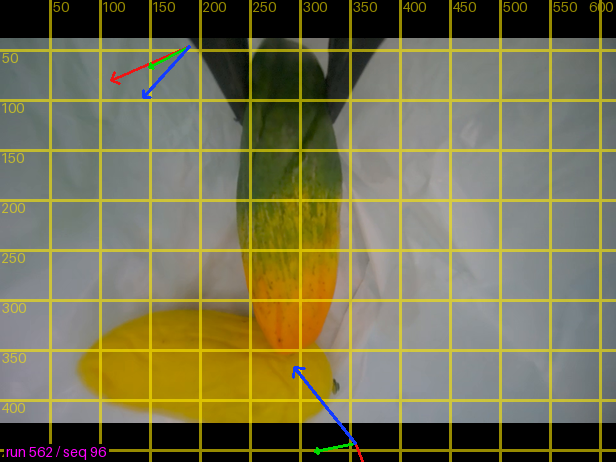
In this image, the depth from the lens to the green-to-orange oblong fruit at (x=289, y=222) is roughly three inches.
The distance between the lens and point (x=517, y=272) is six inches.
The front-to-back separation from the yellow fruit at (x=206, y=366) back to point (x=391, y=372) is two inches.
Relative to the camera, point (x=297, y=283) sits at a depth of three inches.
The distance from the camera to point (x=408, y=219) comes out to six inches.
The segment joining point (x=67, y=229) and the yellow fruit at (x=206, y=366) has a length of four inches.
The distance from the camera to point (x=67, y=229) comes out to five inches.
